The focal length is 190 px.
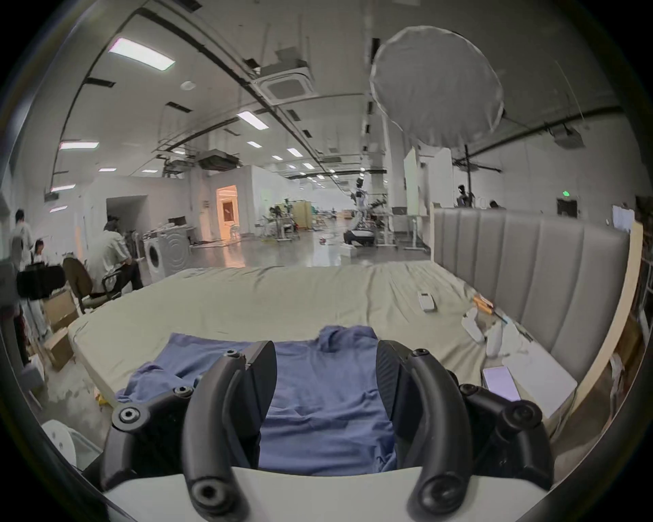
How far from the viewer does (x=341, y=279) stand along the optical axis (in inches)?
38.28

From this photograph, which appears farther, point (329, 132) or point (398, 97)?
point (329, 132)

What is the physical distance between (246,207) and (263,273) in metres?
6.972

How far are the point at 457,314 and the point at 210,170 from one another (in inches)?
371.42

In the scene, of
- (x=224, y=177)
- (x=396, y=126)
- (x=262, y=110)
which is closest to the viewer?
(x=262, y=110)

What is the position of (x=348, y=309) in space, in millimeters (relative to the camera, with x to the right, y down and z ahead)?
(76, 173, 672)

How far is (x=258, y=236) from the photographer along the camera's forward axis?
7.018m

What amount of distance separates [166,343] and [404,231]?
20.372 feet

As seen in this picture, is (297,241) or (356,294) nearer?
(356,294)

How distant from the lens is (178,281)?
3.489 feet

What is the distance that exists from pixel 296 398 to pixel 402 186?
6372 mm

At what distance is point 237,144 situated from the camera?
6771mm

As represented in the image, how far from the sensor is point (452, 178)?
213.7cm

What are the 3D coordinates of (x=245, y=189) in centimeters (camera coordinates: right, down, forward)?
(-326.3, -286.2, 696.3)

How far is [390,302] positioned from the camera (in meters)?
0.689

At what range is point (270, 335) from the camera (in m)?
0.534

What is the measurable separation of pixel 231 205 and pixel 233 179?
3.620 ft

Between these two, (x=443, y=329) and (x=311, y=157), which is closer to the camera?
(x=443, y=329)

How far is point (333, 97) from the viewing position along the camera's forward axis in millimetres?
5320

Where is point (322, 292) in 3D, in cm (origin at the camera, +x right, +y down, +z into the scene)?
(-1.8, 13.7, 83.3)

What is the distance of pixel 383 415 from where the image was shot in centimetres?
25.1

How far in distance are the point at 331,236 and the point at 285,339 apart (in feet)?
18.774

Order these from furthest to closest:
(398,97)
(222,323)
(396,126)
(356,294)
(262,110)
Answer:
1. (396,126)
2. (262,110)
3. (398,97)
4. (356,294)
5. (222,323)
